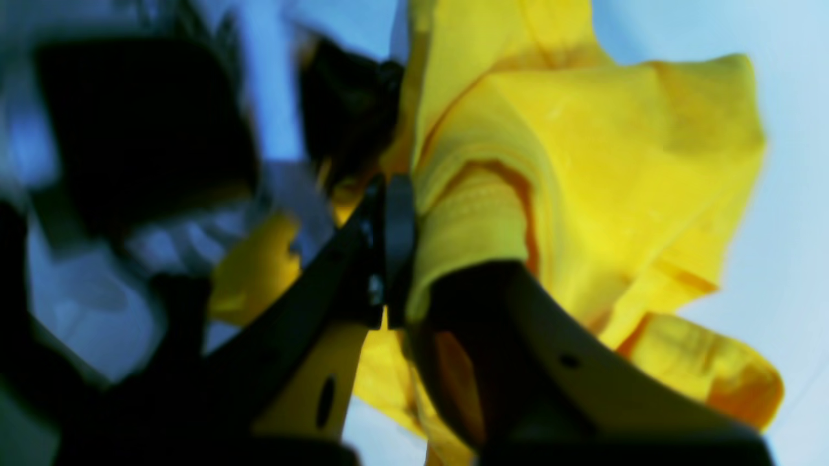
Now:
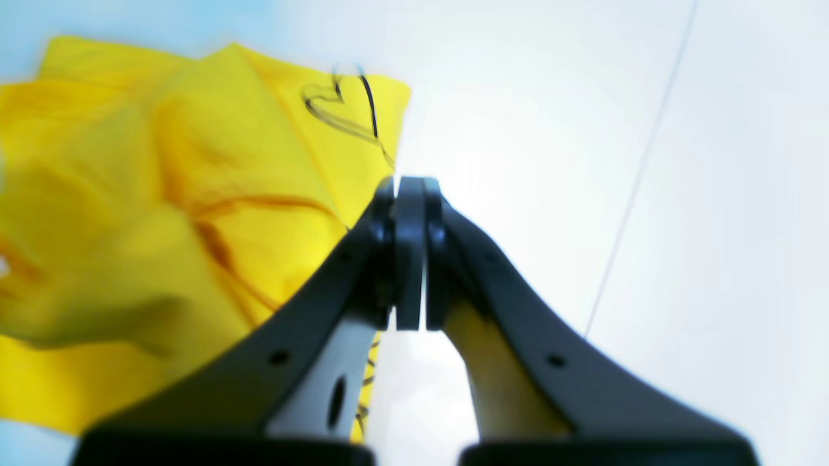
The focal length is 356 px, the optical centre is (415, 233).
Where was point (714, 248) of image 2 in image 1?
out of view
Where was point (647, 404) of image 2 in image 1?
on the gripper
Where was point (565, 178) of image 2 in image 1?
[807, 304]
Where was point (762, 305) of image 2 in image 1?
out of view
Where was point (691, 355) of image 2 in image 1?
out of view
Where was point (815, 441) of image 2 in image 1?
out of view
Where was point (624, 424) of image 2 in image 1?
on the gripper
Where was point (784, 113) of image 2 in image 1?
out of view
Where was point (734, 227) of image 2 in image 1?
out of view
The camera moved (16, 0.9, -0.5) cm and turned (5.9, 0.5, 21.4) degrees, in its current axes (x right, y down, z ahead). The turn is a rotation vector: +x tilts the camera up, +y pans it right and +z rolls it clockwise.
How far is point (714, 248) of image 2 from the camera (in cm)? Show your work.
Match in image 1: out of view, so can't triangulate
Estimated depth ≈ 24.3 cm
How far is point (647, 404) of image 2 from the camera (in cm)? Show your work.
Match in image 1: it moves with the camera, so can't triangulate
Estimated depth ≈ 4.9 cm
